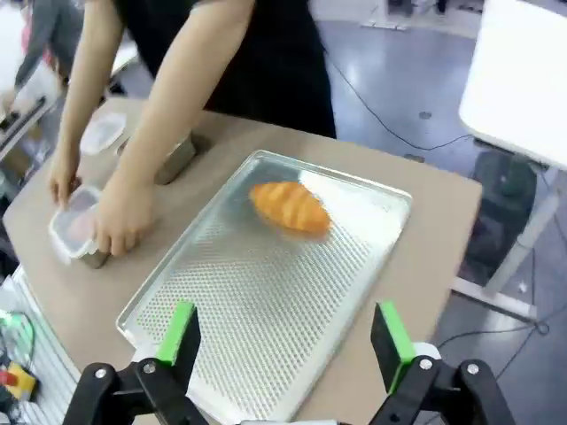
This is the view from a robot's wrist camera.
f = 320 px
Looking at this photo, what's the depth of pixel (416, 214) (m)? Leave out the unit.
0.449
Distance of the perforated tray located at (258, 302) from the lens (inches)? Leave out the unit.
16.8
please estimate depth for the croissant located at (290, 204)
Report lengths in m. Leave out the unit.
0.456
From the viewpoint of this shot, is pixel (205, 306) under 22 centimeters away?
nope
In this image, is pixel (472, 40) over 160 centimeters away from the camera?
yep
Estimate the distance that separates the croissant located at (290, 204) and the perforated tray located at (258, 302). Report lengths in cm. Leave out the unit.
14.4
